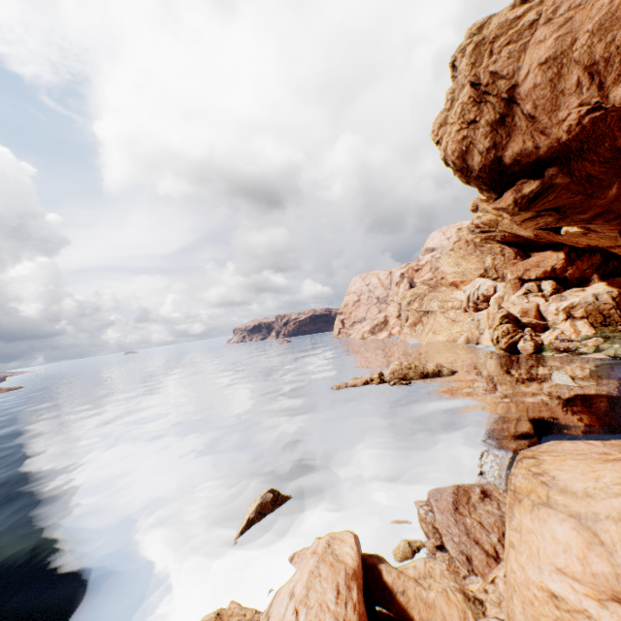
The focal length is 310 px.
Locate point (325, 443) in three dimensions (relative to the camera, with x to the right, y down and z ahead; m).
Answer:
(1.26, 11.21, 26.09)

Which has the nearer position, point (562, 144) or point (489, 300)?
point (562, 144)

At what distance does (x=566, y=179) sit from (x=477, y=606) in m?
30.1

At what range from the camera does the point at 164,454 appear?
1145 inches

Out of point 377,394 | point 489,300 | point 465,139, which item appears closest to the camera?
point 465,139

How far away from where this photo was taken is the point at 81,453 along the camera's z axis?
32781mm

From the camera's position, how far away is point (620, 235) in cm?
3008

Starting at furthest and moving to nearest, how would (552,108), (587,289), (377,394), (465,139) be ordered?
(587,289), (377,394), (465,139), (552,108)

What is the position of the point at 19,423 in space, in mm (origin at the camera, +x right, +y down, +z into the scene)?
(-49809, 19375, 53219)

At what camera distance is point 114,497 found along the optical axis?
2227cm

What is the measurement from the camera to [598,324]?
1839 inches

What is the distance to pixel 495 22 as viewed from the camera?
3416 centimetres

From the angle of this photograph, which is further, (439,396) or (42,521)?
(439,396)

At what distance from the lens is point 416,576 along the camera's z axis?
21.6 ft

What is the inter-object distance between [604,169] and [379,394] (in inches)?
1145

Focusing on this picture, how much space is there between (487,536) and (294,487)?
37.9 feet

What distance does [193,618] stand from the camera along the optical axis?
38.8 ft

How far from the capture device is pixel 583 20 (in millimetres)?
20156

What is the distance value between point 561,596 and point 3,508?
3414cm

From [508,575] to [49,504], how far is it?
1188 inches

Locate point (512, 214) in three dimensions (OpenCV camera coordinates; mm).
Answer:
(20657, -9759, 31703)

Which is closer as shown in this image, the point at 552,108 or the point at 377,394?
the point at 552,108

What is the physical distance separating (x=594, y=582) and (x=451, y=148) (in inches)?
1350
